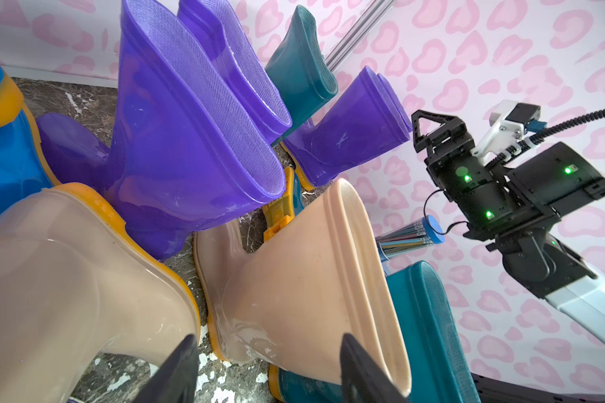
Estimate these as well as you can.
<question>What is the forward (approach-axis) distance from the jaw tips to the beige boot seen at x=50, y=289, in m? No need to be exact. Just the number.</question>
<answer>0.06</answer>
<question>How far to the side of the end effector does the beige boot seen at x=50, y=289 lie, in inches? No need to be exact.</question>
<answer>left: 6</answer>
